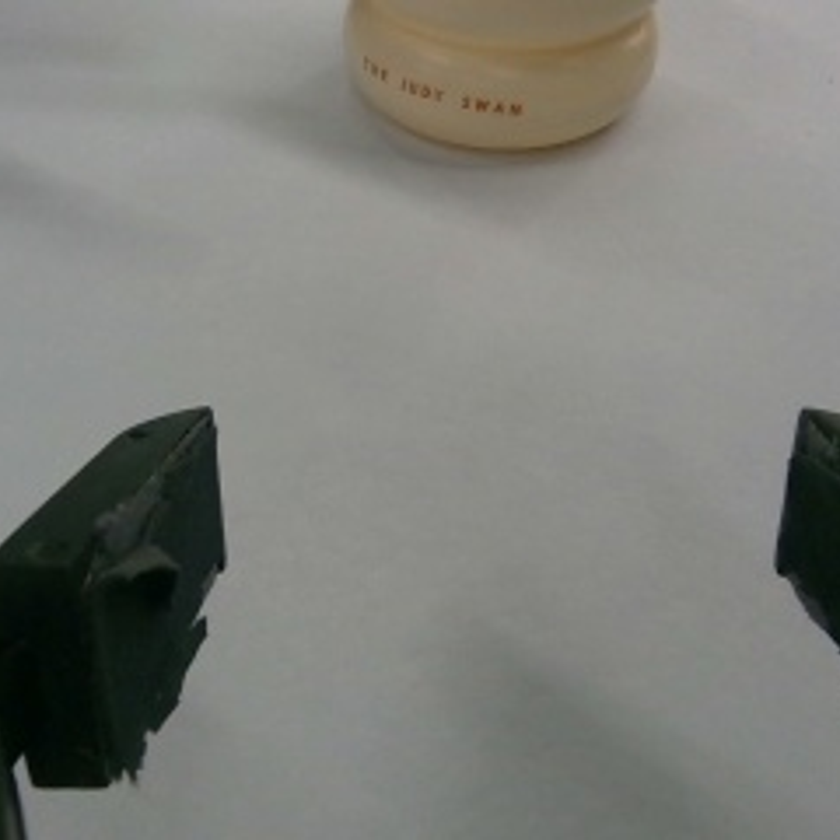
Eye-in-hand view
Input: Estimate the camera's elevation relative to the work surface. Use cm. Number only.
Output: 14.1
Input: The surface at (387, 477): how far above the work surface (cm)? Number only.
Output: 0.0
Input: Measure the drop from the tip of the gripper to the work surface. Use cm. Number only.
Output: 4.8
